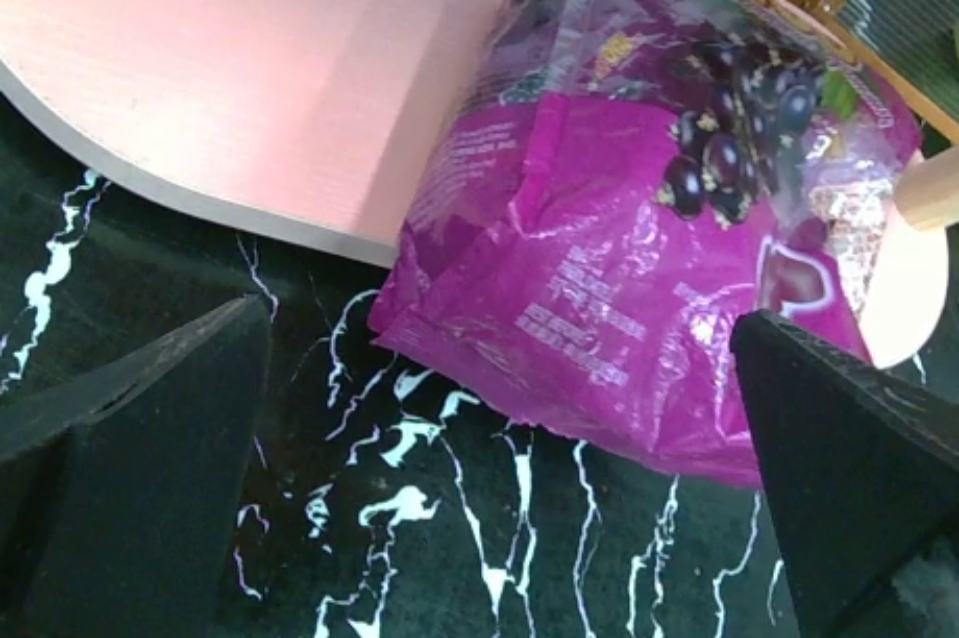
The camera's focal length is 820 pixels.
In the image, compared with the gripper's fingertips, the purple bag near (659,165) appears higher.
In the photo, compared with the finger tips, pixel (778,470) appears lower.
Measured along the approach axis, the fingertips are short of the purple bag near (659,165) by 1.9 inches.
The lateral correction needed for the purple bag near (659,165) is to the right.
